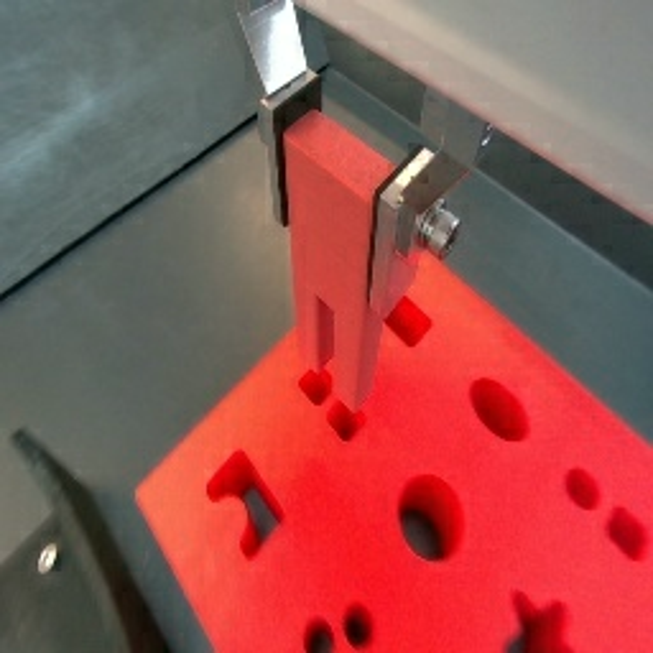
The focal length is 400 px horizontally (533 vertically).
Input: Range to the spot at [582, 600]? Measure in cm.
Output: 19.6 cm
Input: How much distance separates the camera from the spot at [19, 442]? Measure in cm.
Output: 21.1 cm
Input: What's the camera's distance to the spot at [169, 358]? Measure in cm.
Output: 31.6 cm
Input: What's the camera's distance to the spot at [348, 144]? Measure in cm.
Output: 12.3 cm
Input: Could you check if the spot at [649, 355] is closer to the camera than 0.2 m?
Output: no
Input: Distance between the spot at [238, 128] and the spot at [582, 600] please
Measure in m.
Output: 0.428 m
